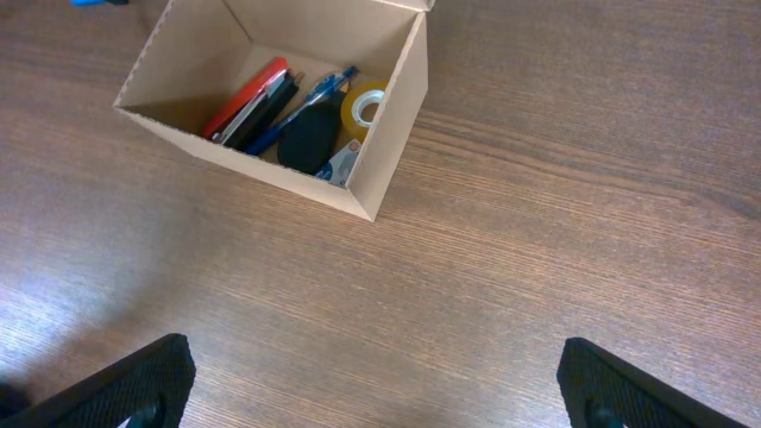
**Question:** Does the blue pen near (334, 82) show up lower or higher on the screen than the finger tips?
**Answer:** Higher

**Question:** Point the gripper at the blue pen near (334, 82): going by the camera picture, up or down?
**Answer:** Up

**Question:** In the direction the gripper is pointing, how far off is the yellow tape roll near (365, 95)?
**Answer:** Approx. 0.281m

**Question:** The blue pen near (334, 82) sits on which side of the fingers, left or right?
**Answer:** Left

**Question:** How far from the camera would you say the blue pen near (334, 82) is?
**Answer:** Approx. 0.356m

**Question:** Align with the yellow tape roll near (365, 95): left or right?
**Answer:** Left

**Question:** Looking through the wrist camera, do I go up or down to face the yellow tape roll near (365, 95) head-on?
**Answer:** Up

